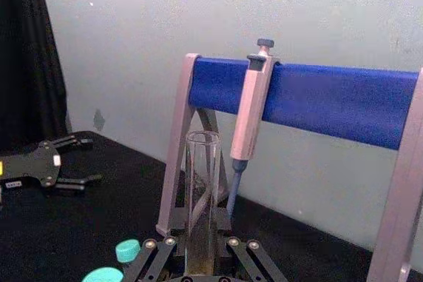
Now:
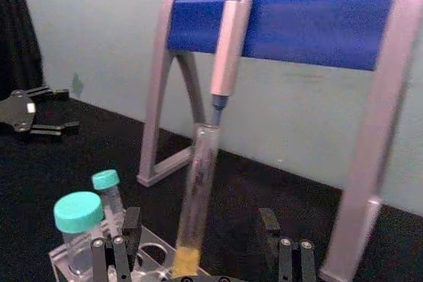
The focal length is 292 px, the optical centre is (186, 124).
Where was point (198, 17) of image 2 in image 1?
[219, 77]
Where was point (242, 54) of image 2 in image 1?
[262, 118]
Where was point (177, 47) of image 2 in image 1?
[198, 104]
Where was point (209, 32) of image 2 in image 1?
[230, 94]
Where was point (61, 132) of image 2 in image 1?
[84, 186]
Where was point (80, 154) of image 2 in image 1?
[101, 197]
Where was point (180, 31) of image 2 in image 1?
[201, 89]
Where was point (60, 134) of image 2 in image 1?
[83, 188]
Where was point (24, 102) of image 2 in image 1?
[51, 154]
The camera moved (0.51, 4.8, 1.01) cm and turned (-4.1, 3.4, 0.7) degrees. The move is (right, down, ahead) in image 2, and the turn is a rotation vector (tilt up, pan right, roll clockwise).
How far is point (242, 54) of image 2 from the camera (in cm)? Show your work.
Same point in image 1: (262, 118)
Lens distortion: small
Without the rotation = (262, 118) rotated by (4.1, -3.4, -0.7) degrees = (244, 96)
Disparity in y = 96 − 54 = 42 px
Pixels from centre = 96 − 124 = -28 px
Depth = (focal length × move down − pixels from centre × move ahead) / disparity = (292 × 4.8 − (-28) × 1.01) / 42 = (1401.6 − (-28.28)) / 42 = 1429.88 / 42 = 34.0 cm
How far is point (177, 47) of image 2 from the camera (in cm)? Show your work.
Same point in image 1: (198, 104)
Lens distortion: small
Without the rotation = (198, 104) rotated by (4.1, -3.4, -0.7) degrees = (180, 83)
Disparity in y = 83 − 47 = 36 px
Pixels from centre = 83 − 124 = -41 px
Depth = (focal length × move down − pixels from centre × move ahead) / disparity = (292 × 4.8 − (-41) × 1.01) / 36 = (1401.6 − (-41.41)) / 36 = 1443.01 / 36 = 40.1 cm
